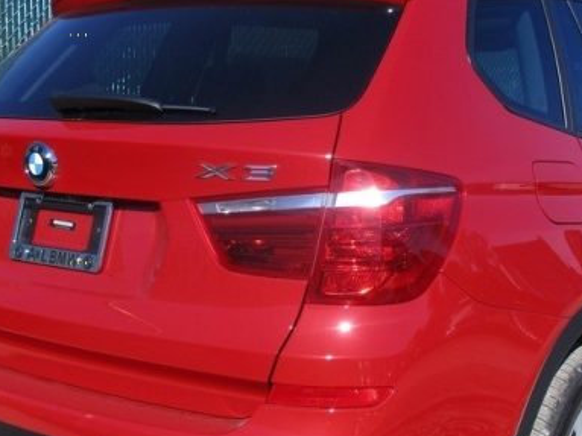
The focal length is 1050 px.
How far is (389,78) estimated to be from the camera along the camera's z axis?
2.46 m

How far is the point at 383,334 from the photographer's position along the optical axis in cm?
227

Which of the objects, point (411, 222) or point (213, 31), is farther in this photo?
point (213, 31)

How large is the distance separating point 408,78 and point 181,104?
56 cm

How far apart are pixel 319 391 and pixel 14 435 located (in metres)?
0.84

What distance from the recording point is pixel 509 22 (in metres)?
2.95

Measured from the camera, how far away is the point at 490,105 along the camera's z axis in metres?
2.65

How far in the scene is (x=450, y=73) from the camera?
2.58 m

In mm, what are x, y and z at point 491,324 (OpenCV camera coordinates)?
(476, 252, 2477)

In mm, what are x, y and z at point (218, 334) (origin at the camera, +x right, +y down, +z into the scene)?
(-159, 257, 2347)

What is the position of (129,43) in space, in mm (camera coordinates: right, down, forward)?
(-458, -500, 3037)

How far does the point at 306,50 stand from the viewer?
2576 mm

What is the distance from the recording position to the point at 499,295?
250 cm

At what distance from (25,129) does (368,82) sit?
951 millimetres

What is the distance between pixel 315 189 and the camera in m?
2.31

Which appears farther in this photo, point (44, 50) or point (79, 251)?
point (44, 50)

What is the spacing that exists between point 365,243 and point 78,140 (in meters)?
0.81

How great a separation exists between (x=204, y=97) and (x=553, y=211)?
0.96 metres

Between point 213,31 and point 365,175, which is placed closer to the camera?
point 365,175

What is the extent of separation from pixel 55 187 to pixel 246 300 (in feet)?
2.11

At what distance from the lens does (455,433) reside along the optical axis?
241 centimetres
